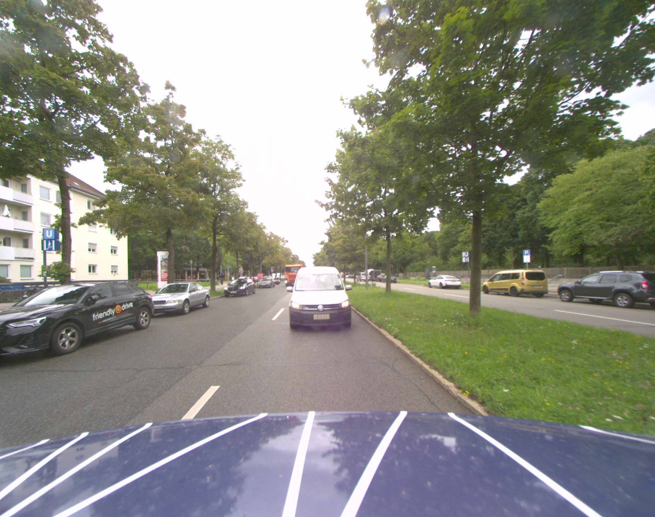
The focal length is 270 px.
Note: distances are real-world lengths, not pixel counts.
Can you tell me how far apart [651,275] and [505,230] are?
24.6 metres

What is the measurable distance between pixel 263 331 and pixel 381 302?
661cm

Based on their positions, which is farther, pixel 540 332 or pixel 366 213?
pixel 366 213

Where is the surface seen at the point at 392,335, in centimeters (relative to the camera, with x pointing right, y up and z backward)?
(151, -182, -638)

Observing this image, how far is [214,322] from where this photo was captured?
32.6ft

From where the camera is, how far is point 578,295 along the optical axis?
14.8 m

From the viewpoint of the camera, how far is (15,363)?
5387mm

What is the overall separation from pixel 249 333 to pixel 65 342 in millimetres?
4075

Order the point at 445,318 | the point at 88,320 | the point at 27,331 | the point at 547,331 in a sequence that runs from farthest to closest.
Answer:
the point at 445,318, the point at 547,331, the point at 88,320, the point at 27,331

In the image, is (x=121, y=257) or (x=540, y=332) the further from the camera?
(x=121, y=257)

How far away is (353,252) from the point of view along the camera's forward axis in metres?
27.1

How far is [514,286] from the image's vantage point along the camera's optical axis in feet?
61.6

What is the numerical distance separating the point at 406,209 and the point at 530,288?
13.3 metres

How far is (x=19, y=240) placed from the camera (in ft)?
88.7

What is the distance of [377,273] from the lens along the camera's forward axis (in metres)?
62.2

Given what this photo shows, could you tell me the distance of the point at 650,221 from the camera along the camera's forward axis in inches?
887

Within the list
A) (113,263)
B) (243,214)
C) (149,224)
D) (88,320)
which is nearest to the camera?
(88,320)

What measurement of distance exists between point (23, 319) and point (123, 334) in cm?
329

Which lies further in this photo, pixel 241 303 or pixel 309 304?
pixel 241 303

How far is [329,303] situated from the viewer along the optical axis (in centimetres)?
764

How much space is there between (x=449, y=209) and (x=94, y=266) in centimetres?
4560

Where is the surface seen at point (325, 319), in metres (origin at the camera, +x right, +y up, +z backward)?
(-0.07, -1.67, -7.26)

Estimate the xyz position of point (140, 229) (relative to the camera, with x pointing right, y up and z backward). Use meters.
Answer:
(-10.61, 1.64, -14.89)
